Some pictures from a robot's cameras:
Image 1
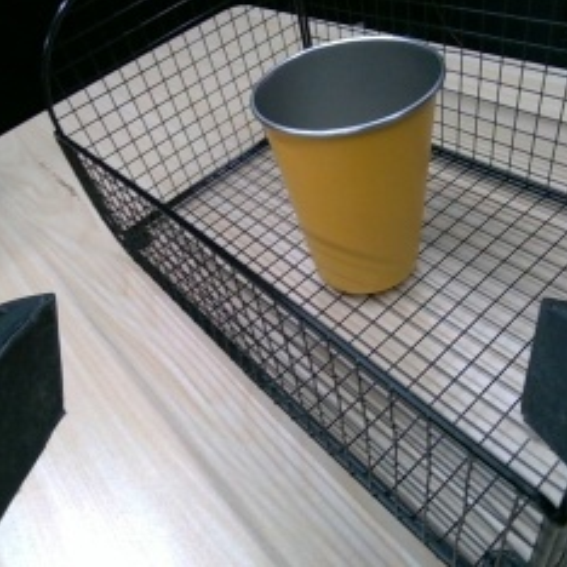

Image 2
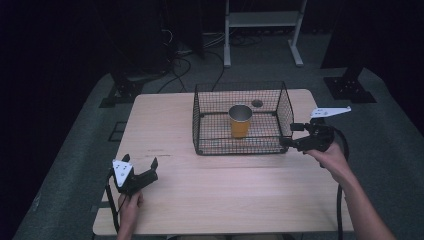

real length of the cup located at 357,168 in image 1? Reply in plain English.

The true length of the cup located at 357,168 in image 1, not its pixel size, is 125 millimeters.

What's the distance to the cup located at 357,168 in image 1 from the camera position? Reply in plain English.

The distance between the camera and the cup located at 357,168 in image 1 comes out to 222 millimeters.

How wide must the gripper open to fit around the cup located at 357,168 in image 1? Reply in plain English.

In reality, the cup located at 357,168 in image 1 is 73 millimeters wide.

